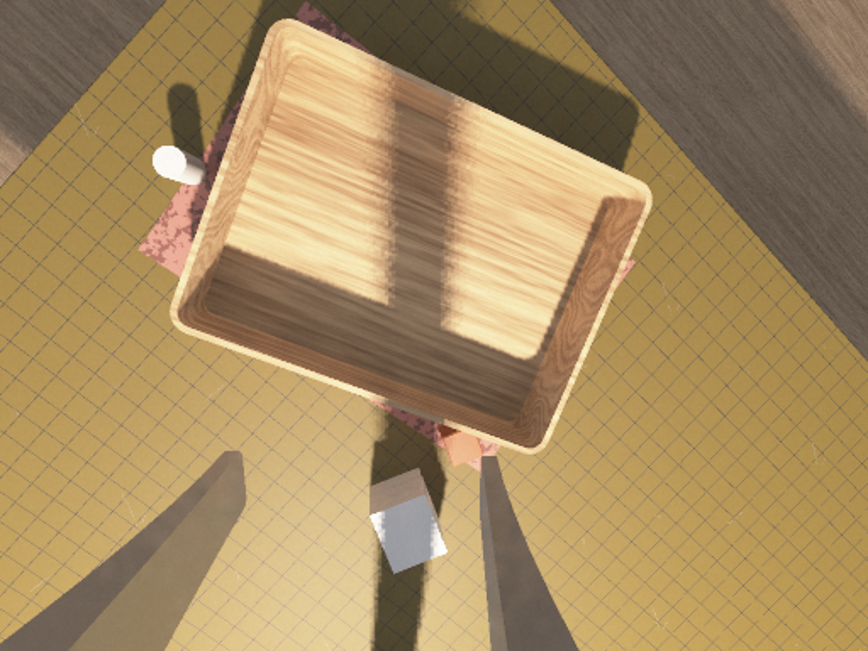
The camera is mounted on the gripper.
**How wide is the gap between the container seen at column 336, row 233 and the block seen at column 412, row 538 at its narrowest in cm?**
6.8 centimeters

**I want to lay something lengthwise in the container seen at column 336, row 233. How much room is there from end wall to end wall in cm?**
30.3 centimeters

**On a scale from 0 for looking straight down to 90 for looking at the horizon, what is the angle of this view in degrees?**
11 degrees

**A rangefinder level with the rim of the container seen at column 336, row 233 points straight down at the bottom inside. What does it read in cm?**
7.1 centimeters

